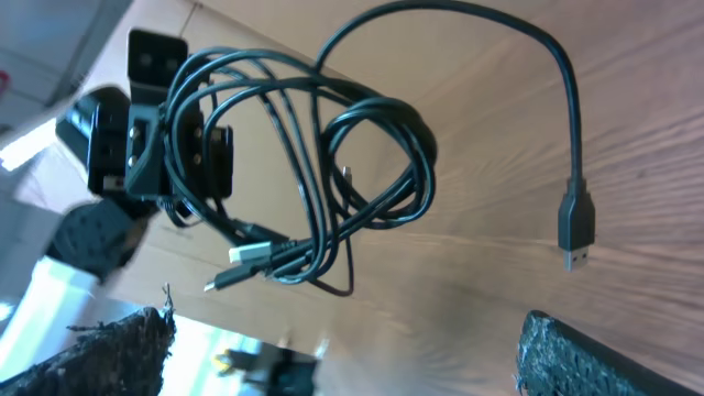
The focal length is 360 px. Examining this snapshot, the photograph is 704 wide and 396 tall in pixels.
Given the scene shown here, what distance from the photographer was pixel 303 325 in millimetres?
974

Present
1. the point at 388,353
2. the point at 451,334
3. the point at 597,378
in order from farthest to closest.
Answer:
the point at 388,353, the point at 451,334, the point at 597,378

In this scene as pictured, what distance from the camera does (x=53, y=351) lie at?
0.322 metres

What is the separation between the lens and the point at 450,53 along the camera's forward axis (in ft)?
2.405

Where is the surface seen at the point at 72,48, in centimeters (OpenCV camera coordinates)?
(-240.8, -127.9, 307.5)

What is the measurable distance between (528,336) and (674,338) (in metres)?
0.246

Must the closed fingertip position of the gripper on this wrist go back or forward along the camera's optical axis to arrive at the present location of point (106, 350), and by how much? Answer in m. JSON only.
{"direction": "back", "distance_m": 0.025}

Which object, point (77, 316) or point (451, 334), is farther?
point (451, 334)

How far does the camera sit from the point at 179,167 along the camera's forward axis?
235mm

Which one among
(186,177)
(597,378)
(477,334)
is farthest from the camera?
(477,334)

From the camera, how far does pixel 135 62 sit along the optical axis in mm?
268

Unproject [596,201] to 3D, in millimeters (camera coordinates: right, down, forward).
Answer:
(239, 5, 342)

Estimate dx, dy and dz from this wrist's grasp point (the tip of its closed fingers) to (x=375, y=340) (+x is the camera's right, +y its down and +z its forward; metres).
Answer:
(0.051, 0.244, 0.594)

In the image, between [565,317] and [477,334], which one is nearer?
[565,317]

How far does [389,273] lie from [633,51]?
1.725 feet

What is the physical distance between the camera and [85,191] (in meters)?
0.892

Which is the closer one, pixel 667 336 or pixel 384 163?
pixel 667 336

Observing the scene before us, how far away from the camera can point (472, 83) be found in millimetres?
687

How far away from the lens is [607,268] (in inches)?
12.17

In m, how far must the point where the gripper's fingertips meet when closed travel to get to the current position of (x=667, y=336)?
0.283

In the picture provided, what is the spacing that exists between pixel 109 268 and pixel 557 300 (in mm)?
427

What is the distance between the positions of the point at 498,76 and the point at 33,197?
109.3 centimetres

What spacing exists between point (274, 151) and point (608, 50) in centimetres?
78.8

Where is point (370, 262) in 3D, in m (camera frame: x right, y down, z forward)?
(0.050, 0.160, 0.864)

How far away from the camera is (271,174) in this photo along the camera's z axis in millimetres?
994

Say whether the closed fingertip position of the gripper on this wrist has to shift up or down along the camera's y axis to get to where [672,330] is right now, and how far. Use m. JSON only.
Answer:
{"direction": "down", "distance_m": 0.060}

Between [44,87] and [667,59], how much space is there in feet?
13.069
